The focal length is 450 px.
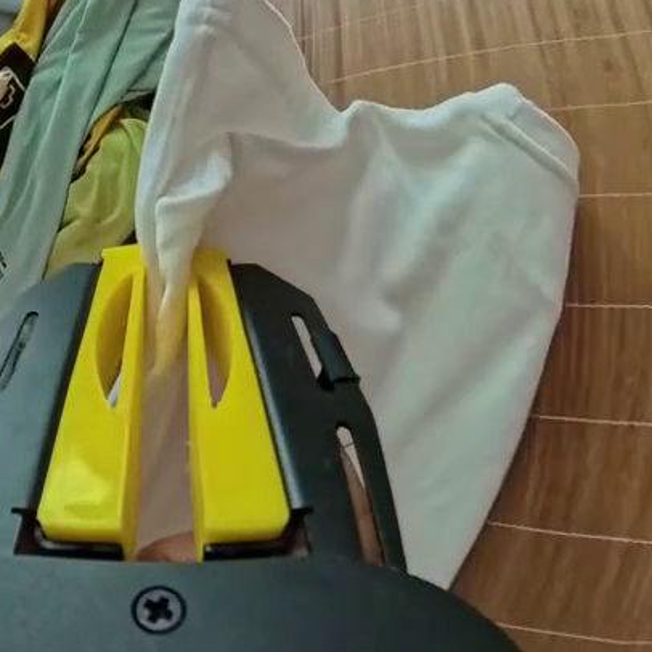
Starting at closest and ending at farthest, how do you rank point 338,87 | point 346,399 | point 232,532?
point 232,532 < point 346,399 < point 338,87

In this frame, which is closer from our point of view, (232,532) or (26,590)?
(26,590)

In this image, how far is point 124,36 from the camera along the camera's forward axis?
36.4cm

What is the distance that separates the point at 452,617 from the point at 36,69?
0.520m

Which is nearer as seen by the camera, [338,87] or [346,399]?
[346,399]

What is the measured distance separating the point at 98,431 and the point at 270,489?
3.0cm

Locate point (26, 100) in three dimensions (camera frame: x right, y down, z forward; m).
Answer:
(-0.292, -0.231, 0.343)

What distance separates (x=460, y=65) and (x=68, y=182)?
367 millimetres

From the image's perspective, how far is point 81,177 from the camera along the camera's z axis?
37.4 centimetres

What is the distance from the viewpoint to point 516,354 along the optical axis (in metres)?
0.246

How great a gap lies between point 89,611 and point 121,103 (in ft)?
1.493

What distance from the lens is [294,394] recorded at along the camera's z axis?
83mm

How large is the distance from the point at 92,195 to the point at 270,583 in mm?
420

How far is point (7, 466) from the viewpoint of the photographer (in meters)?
0.056

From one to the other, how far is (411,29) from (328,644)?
359 millimetres

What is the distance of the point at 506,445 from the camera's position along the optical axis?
0.802 feet

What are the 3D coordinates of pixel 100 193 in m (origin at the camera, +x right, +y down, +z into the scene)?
(-0.212, -0.127, 0.377)

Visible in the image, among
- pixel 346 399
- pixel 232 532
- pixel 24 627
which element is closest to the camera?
pixel 24 627

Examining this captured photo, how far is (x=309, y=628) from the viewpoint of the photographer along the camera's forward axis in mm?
50

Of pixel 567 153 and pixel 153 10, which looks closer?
pixel 567 153

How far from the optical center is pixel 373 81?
12.10 inches

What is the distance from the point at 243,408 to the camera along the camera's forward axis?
0.079 meters

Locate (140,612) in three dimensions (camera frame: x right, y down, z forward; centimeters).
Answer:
(-1.9, 3.6, 4.6)
